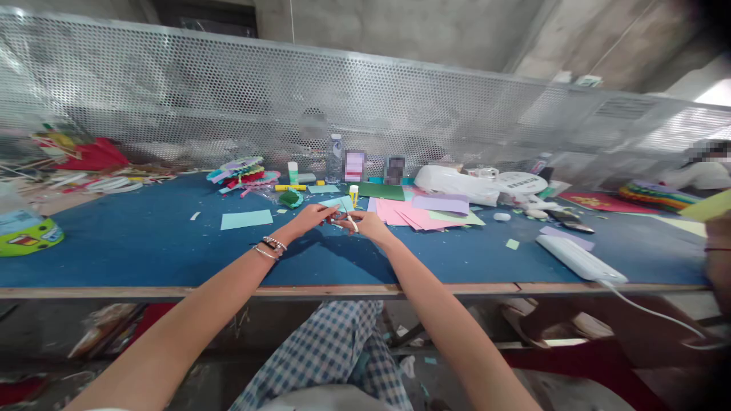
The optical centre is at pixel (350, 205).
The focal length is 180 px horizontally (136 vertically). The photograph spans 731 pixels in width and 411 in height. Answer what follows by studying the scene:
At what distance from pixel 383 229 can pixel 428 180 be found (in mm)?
433

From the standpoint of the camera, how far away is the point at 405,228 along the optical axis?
474mm

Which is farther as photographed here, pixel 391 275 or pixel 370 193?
pixel 370 193

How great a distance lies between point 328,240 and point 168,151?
0.99 meters

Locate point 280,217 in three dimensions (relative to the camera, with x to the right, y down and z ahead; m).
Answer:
(-0.185, 0.042, 0.473)

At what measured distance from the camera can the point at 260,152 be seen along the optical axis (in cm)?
81.0

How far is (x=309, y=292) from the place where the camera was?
0.947 feet

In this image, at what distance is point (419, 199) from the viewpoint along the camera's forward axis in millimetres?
621

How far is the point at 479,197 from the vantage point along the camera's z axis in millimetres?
606

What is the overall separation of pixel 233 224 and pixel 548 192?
114.3 cm

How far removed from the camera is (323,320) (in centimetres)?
43.4

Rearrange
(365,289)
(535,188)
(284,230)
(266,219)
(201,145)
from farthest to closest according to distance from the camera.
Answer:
1. (201,145)
2. (535,188)
3. (266,219)
4. (284,230)
5. (365,289)

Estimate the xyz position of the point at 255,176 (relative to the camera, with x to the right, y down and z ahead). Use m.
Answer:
(-0.331, -0.134, 0.622)

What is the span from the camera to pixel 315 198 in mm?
578

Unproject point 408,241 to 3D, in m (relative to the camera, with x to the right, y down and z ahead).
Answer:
(0.138, 0.116, 0.425)

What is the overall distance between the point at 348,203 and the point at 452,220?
33.2cm

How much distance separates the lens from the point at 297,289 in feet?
0.94

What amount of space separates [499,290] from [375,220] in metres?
0.28

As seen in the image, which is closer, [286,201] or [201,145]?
[286,201]

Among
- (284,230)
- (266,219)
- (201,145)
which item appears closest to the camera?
(284,230)

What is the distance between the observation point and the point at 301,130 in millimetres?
703

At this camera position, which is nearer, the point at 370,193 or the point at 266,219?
the point at 266,219

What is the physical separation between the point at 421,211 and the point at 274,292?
0.47m
